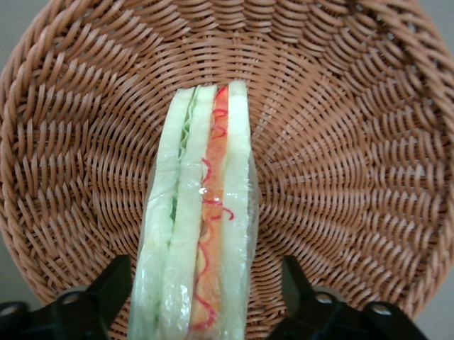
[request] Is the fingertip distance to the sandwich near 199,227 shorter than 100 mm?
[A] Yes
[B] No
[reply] [A]
